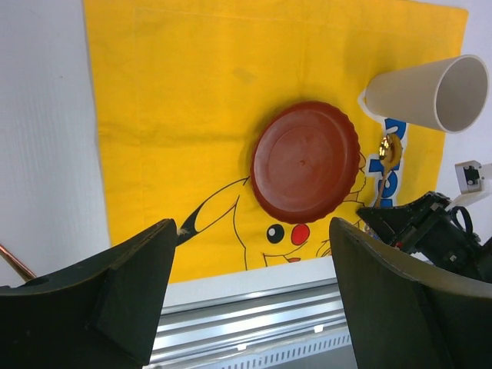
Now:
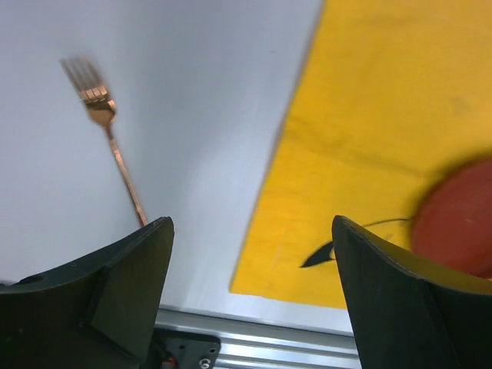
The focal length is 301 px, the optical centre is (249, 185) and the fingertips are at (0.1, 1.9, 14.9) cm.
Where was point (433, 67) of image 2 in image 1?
[205, 52]
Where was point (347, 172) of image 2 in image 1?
[173, 154]
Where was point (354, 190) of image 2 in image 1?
[188, 167]
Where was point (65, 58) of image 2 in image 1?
out of view
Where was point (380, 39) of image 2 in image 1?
[148, 42]
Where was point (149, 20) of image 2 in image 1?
out of view
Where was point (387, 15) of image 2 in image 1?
[144, 23]
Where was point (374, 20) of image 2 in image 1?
[136, 29]
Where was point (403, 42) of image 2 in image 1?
[169, 40]
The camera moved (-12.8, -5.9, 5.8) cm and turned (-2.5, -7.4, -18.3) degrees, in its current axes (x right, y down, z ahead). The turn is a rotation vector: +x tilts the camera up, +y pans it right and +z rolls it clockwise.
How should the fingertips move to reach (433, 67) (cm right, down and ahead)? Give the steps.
Match in image 1: (205, 52)
Lens distortion: small
Corrected for the turn = (205, 52) rotated by (2.5, 7.4, 18.3) degrees = (290, 35)
Shift in x = 290 − 433 = -143 px
Pixels from centre = 290 − 249 = 41 px
Depth = (focal length × move right − pixels from centre × move ahead) ÷ shift = (301 × (-12.8) − 41 × 5.8) ÷ (-143) = (-3852.8 − 237.8) ÷ (-143) = -4090.6 ÷ (-143) = 28.6 cm
Right of the camera ≈ 17.7 cm
Down from the camera ≈ -11.4 cm
Offset = (right, down, depth) − fingertips = (17.7, -11.4, 28.6) − (0.1, 1.9, 14.9) = (17.6, -13.3, 13.7) cm
If I closed now, would that point be between the fingertips? no
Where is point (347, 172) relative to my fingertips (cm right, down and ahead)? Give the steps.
Match in image 1: (173, 154)
Lens distortion: small
Corrected for the turn = (173, 154) rotated by (2.5, 7.4, 18.3) degrees = (228, 126)
Shift in x = 228 − 347 = -119 px
Pixels from centre = 228 − 249 = -21 px
Depth = (focal length × move right − pixels from centre × move ahead) ÷ shift = (301 × (-12.8) − (-21) × 5.8) ÷ (-119) = (-3852.8 − (-121.8)) ÷ (-119) = -3731 ÷ (-119) = 31.4 cm
Right of the camera = (x − centre x) × depth ÷ focal length = (347 − 249) × 31.4 ÷ 301 = 10.2 cm
Down from the camera = (y − centre y) × depth ÷ focal length = (172 − 185) × 31.4 ÷ 301 = -1.4 cm
Offset = (right, down, depth) − fingertips = (10.2, -1.4, 31.4) − (0.1, 1.9, 14.9) = (10.1, -3.3, 16.5) cm
If I closed now, would that point be between the fingertips? no
